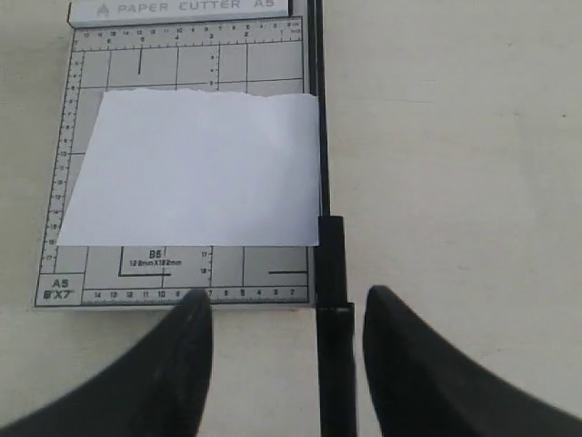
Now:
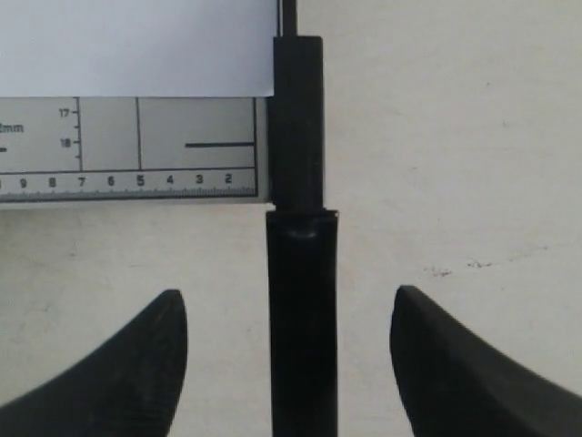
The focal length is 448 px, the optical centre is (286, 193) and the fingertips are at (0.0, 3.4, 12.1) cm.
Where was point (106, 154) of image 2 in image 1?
[225, 277]
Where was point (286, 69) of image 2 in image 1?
[325, 232]
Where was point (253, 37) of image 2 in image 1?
[305, 215]
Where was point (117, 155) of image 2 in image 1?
[231, 278]
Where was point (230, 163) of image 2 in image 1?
[293, 283]
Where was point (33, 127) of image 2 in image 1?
[187, 262]
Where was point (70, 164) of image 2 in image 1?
[204, 283]
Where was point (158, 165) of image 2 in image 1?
[253, 283]
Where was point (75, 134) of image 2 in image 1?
[209, 266]
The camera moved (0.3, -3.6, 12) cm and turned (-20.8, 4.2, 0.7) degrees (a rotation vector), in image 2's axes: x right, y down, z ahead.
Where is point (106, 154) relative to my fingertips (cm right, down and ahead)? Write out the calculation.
In image 1: (225, 277)
Lens distortion: small
Without the rotation = (225, 277) rotated by (20.8, -4.2, -0.7) degrees = (191, 113)
Parallax in x = 191 − 106 = 85 px
Pixels from centre = 191 − 286 = -95 px
Depth = (focal length × move right − pixels from centre × move ahead) / parallax = (448 × 0.3 − (-95) × 12) / 85 = (134.4 − (-1140)) / 85 = 1274.4 / 85 = 15.0 cm
Right of the camera = (x − centre x) × depth / focal length = (106 − 286) × 15.0 / 448 = -6.0 cm
Down from the camera = (y − centre y) × depth / focal length = (154 − 193) × 15.0 / 448 = -1.3 cm
Offset = (right, down, depth) − fingertips = (-6.0, -1.3, 15.0) − (0.0, 3.4, 12.1) = (-6.0, -4.7, 2.9) cm
Between the fingers? no
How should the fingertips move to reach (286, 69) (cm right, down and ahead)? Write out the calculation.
In image 1: (325, 232)
Lens distortion: small
Without the rotation = (325, 232) rotated by (20.8, -4.2, -0.7) degrees = (292, 66)
Parallax in x = 292 − 286 = 6 px, too small to triangulate
Depth by eye ≈ 13.5 cm
Right of the camera = (x − centre x) × depth / focal length = (286 − 286) × 13.5 / 448 = 0.0 cm
Down from the camera = (y − centre y) × depth / focal length = (69 − 193) × 13.5 / 448 = -3.7 cm
Offset = (right, down, depth) − fingertips = (0.0, -3.7, 13.5) − (0.0, 3.4, 12.1) = (0.0, -7.1, 1.4) cm
Between the fingers? no
